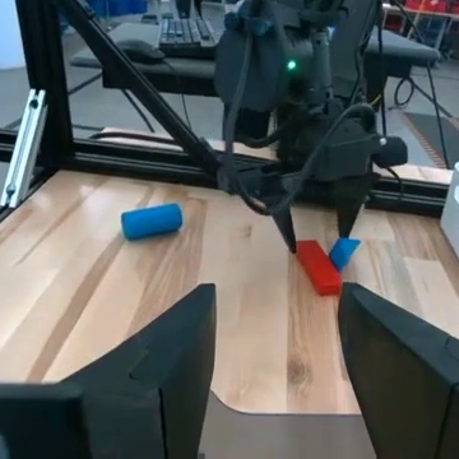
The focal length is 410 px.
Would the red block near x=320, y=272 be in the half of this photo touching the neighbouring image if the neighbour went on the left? no
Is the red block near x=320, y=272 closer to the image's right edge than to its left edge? yes
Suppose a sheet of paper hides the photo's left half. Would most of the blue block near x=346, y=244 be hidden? no
